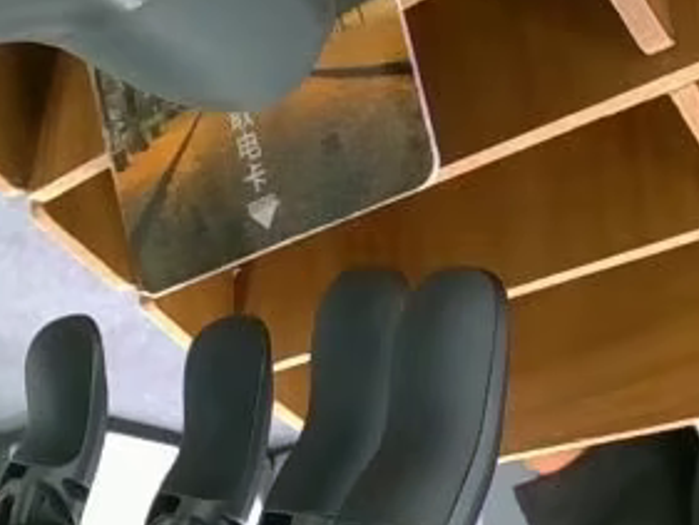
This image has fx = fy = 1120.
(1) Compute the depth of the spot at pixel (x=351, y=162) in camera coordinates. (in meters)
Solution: 0.153 m, roughly.
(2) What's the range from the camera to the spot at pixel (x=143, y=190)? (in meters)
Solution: It's 0.171 m away.
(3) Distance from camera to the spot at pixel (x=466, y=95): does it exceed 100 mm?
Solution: Yes.
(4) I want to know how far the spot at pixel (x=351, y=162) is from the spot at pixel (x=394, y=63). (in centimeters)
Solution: About 1.4 cm apart.
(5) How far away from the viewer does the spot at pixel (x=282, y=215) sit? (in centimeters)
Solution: About 15.9 cm.
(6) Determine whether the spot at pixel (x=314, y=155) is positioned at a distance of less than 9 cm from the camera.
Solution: No.
